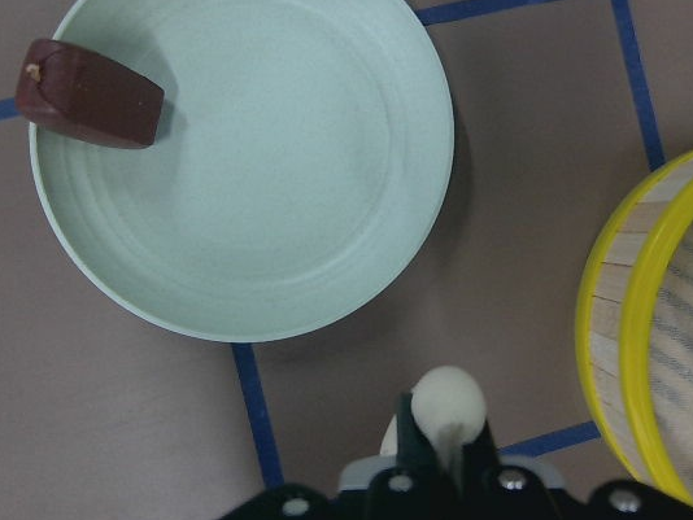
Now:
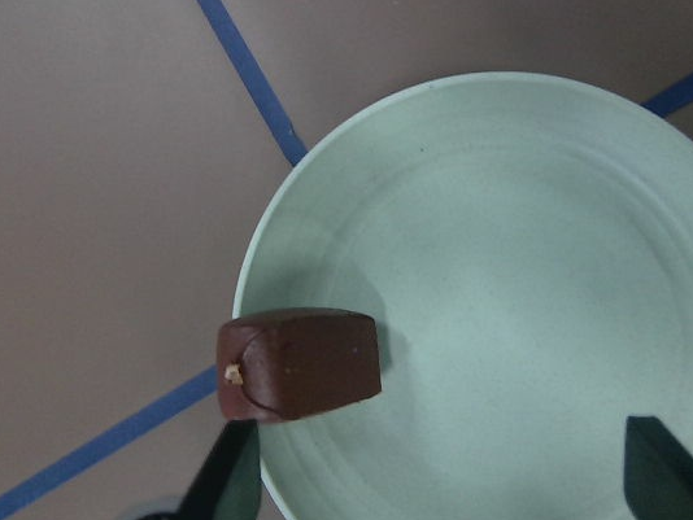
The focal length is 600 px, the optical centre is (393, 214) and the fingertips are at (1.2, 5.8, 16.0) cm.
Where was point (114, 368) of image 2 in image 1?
out of view
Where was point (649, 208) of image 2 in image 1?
[393, 81]
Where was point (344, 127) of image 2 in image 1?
out of view
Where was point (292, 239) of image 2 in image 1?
[117, 12]
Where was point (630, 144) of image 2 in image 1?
[393, 30]
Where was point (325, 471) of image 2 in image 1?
[89, 198]
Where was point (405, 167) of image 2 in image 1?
out of view
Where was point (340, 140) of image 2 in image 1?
out of view
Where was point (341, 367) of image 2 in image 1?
[125, 108]
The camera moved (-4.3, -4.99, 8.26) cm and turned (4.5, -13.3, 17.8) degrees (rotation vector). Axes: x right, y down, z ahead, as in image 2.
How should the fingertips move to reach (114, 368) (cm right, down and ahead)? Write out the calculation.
Match in image 1: out of view, so can't triangulate
Depth ≈ 26.3 cm
Right of the camera = (x − centre x) × depth ÷ focal length = (114 − 393) × 26.3 ÷ 600 = -12.2 cm
Down from the camera = (y − centre y) × depth ÷ focal length = (368 − 214) × 26.3 ÷ 600 = 6.8 cm
From the fingertips = (right, down, depth) − fingertips = (-12.2, 6.8, 26.3) − (1.2, 5.8, 16.0) = (-13.4, 1.0, 10.3) cm
If I closed now, would that point be between the fingertips? no
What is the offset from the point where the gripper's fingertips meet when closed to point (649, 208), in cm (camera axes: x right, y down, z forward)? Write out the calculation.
Match in image 1: (393, 81)
Lens distortion: small
Without the rotation = (393, 81) rotated by (-4.5, 13.3, -17.8) degrees = (497, 112)
Shift in x = 497 − 649 = -152 px
Pixels from centre = 497 − 393 = 104 px
Depth = (focal length × move right − pixels from centre × move ahead) ÷ shift = (600 × (-4.3) − 104 × 8.26) ÷ (-152) = (-2580 − 859.04) ÷ (-152) = -3439.04 ÷ (-152) = 22.6 cm
Right of the camera = (x − centre x) × depth ÷ focal length = (649 − 393) × 22.6 ÷ 600 = 9.6 cm
Down from the camera = (y − centre y) × depth ÷ focal length = (208 − 214) × 22.6 ÷ 600 = -0.2 cm
From the fingertips = (right, down, depth) − fingertips = (9.6, -0.2, 22.6) − (1.2, 5.8, 16.0) = (8.4, -6.0, 6.6) cm
If I closed now, would that point be between the fingertips? no
